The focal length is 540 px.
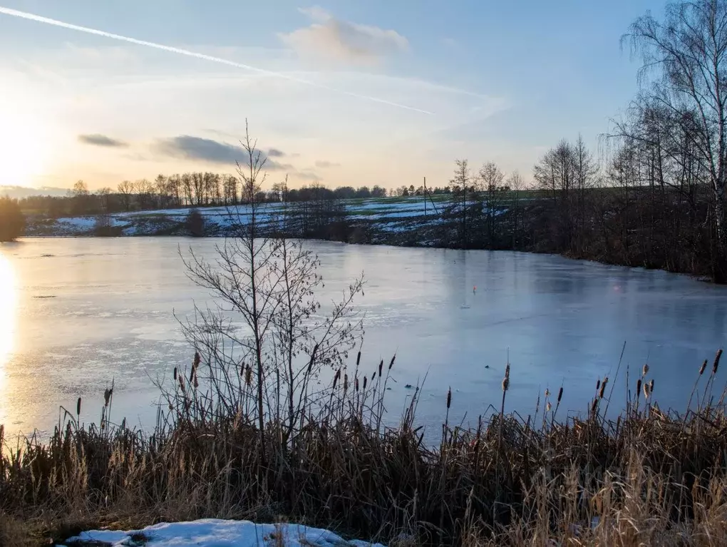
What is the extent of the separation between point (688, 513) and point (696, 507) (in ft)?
1.37

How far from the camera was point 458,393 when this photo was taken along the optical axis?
534 centimetres

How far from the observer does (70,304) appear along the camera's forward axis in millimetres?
11086

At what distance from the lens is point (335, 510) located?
9.65 feet

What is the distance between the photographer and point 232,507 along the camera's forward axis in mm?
2635

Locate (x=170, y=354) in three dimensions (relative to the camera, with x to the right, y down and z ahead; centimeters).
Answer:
(-246, 103, 682)

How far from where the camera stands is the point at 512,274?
1745 centimetres

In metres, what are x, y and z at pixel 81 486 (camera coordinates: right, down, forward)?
(-1.56, 1.18, 2.96)

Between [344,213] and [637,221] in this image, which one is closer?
[637,221]

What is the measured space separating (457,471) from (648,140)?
48.9 ft

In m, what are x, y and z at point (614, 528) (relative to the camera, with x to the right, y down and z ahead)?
(0.98, 0.99, 2.08)

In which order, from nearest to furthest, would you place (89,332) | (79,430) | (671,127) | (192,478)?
(192,478), (79,430), (89,332), (671,127)

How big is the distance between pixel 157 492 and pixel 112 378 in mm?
3486

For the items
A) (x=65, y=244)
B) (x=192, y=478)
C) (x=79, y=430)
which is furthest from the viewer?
(x=65, y=244)

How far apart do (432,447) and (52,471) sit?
2.34 metres

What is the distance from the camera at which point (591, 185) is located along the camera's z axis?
100 feet

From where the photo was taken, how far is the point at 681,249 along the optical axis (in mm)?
17531

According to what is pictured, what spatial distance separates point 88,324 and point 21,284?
718 centimetres

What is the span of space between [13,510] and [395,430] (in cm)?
219

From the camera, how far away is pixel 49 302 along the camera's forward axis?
11406mm

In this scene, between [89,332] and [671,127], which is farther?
[671,127]

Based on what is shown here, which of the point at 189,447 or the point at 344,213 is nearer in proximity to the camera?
the point at 189,447

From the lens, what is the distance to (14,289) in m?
13.5
